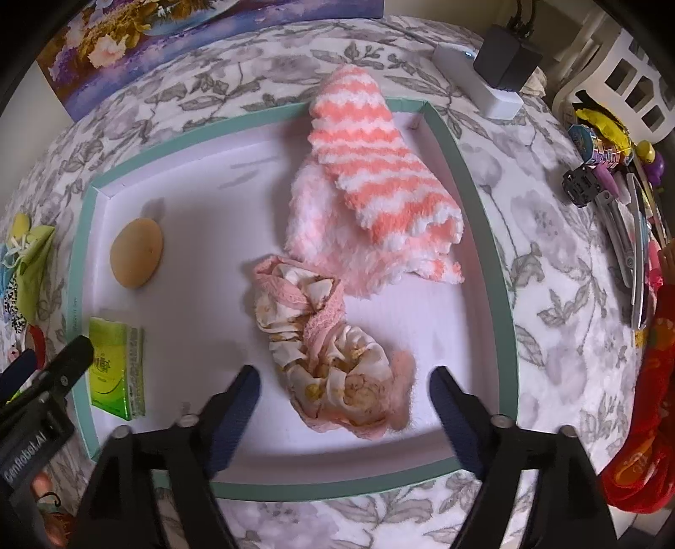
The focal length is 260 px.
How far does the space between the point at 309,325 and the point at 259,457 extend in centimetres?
9.2

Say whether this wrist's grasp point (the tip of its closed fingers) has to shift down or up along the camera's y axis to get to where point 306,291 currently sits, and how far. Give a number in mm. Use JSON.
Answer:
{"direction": "up", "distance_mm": 39}

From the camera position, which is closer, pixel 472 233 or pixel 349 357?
pixel 349 357

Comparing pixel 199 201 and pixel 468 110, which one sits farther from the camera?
pixel 468 110

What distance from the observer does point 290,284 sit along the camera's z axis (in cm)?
12.1

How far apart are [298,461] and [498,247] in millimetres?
190

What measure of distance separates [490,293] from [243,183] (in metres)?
0.17

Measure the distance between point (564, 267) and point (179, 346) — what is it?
0.953 feet

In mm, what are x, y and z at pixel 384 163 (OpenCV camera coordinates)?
(22, -70, 122)

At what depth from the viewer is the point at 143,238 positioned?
0.13 m

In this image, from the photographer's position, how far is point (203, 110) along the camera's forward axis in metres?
0.17

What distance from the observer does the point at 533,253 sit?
15.5 cm

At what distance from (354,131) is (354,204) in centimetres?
5.2

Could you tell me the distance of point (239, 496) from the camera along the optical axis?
0.323ft

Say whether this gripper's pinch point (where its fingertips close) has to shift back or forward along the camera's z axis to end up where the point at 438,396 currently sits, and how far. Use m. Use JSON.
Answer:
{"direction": "back", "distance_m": 0.034}

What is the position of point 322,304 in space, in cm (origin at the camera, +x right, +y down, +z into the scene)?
(-0.8, 0.3, 11.5)

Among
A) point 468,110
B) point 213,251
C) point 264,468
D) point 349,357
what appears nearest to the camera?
point 349,357

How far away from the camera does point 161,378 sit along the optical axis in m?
0.14

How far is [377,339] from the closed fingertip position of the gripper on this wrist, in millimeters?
26

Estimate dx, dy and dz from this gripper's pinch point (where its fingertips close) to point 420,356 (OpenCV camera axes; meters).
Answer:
(0.044, -0.003, 0.011)

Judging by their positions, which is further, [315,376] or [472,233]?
[472,233]

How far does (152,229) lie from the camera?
0.14m

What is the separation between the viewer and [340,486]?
0.357ft

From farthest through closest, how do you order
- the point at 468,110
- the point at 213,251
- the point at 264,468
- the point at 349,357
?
the point at 468,110 > the point at 213,251 > the point at 264,468 > the point at 349,357

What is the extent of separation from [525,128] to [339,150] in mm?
233

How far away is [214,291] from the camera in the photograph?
0.473 ft

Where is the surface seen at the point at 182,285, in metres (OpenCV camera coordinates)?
(-0.102, -0.008, 0.144)
